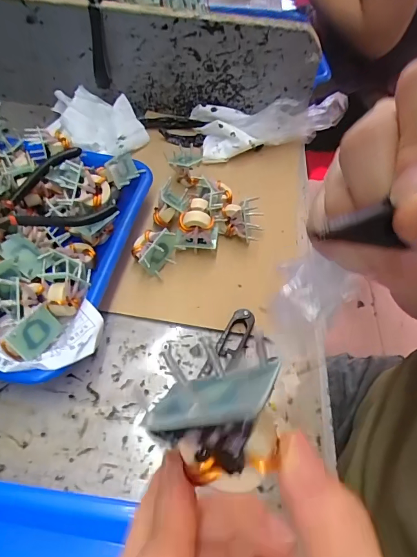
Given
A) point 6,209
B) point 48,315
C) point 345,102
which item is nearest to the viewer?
point 48,315

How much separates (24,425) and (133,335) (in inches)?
3.95

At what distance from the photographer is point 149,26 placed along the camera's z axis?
1.379ft

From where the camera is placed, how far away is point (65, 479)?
256 millimetres

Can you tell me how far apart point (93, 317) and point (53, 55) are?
1.136 ft

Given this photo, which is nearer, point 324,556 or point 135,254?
point 324,556

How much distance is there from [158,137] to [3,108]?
20.2cm

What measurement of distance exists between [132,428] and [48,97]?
437mm

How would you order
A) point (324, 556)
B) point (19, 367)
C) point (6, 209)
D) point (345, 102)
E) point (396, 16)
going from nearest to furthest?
point (324, 556) < point (19, 367) < point (6, 209) < point (345, 102) < point (396, 16)

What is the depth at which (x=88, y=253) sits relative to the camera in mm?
342

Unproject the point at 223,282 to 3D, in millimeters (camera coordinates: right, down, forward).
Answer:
(14, 3, 359)

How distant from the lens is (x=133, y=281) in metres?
0.35

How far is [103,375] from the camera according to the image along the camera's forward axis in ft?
0.99

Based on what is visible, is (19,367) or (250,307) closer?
(19,367)

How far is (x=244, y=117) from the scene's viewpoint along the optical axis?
0.46m

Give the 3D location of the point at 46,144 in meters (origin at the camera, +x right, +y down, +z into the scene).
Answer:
(-0.156, -0.129, 0.376)

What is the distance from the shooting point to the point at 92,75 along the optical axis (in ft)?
1.52

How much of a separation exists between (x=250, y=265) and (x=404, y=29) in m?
0.60

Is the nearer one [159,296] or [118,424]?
[118,424]

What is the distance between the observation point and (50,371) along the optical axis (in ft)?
0.88

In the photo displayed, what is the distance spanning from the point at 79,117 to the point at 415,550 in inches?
19.46

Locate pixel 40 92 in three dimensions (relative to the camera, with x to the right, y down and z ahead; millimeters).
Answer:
(-217, -240, 503)

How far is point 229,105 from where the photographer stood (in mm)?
478
